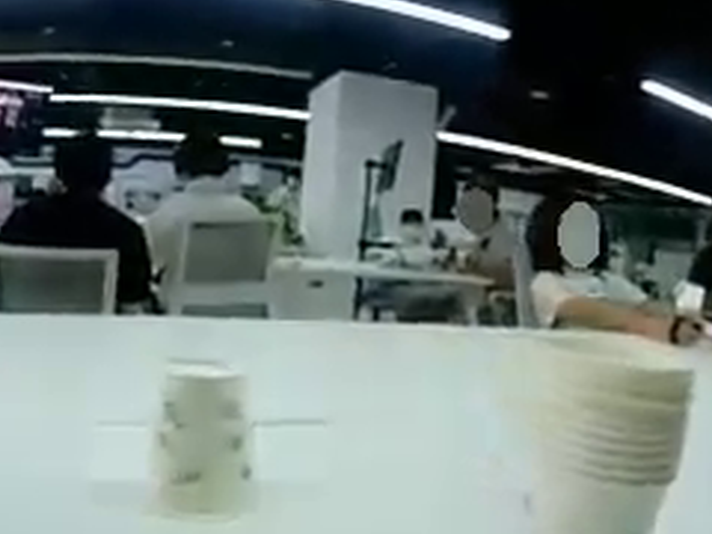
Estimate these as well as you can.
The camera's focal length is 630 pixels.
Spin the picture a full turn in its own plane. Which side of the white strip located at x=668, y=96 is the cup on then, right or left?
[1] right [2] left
2
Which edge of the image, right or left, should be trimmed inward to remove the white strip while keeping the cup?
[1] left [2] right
2
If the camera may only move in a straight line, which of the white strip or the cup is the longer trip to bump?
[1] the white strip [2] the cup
1
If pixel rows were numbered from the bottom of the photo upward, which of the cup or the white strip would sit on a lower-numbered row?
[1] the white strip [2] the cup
2
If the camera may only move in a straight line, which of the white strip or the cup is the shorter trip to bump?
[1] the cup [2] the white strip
1
